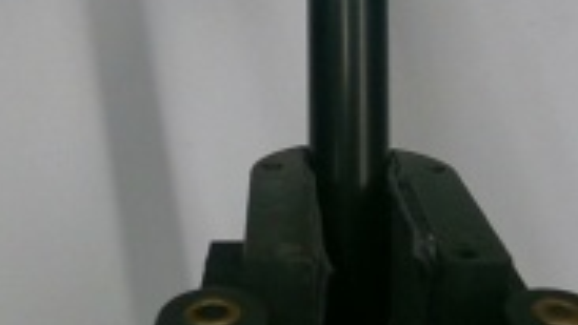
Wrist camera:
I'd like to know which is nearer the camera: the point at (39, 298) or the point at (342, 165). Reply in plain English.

Between the point at (39, 298) and the point at (342, 165), the one that comes first in depth is the point at (342, 165).

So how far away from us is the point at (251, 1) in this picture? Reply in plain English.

Seen from the camera, the point at (251, 1) lies at a depth of 0.188m.

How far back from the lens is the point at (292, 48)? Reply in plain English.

The z-distance from the camera to the point at (292, 48) is 0.183m.

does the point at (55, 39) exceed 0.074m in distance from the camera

yes

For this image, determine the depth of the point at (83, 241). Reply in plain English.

The camera sees the point at (83, 241) at a depth of 0.157m.

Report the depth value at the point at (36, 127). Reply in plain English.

The point at (36, 127) is at a depth of 0.167m.

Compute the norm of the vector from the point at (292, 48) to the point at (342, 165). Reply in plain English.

The actual distance between the point at (292, 48) and the point at (342, 165) is close to 0.102m.

